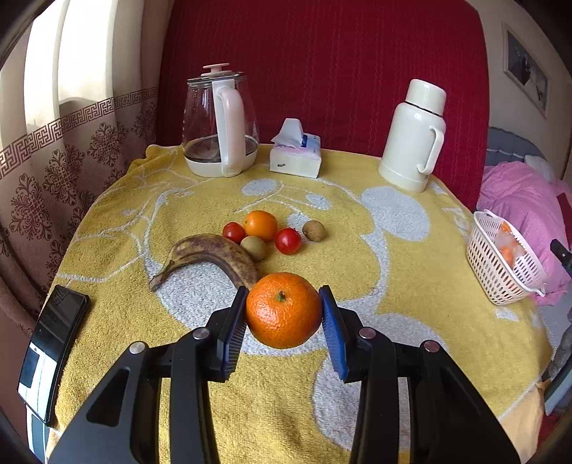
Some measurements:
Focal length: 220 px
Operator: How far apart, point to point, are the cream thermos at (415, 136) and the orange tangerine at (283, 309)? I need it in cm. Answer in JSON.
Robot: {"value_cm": 43.0}
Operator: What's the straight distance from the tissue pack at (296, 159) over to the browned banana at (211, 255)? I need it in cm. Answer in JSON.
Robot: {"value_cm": 24.6}
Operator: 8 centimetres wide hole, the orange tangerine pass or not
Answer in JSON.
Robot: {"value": true}
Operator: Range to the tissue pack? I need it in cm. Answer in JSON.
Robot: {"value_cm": 37.9}
